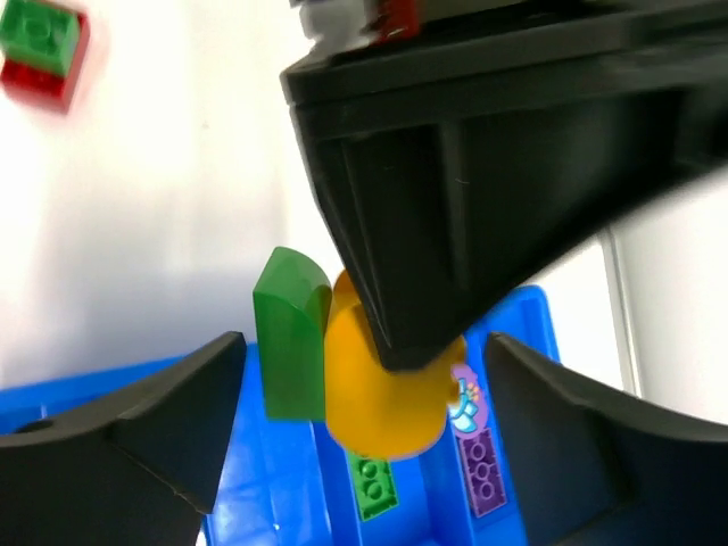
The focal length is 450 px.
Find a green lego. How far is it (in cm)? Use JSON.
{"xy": [291, 292], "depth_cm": 12.7}
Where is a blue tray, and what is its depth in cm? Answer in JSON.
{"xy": [287, 494], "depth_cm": 31.6}
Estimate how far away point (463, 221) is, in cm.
9.0
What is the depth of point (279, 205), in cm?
34.4
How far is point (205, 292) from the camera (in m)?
0.31
